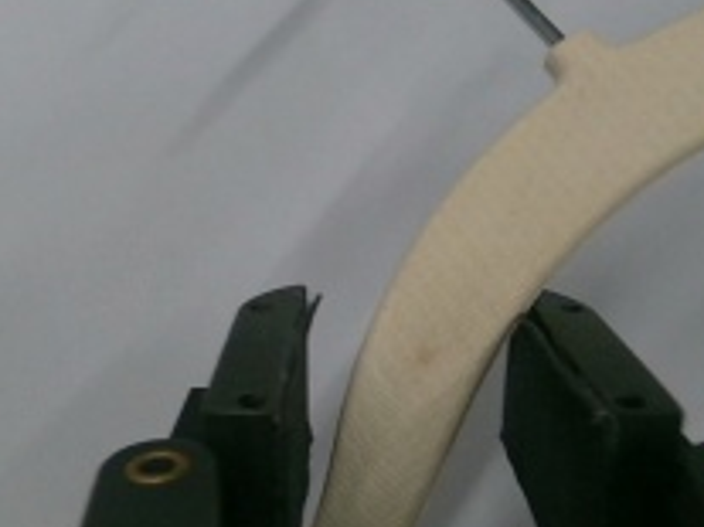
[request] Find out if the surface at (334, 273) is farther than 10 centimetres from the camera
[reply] yes
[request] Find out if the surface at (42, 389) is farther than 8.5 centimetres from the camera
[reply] yes
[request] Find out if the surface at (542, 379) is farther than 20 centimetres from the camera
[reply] no
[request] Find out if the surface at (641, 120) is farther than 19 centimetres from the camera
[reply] no
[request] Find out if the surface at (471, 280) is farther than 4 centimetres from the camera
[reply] yes
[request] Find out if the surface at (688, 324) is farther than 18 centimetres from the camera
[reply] no
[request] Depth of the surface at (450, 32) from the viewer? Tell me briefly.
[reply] Roughly 16.7 centimetres.
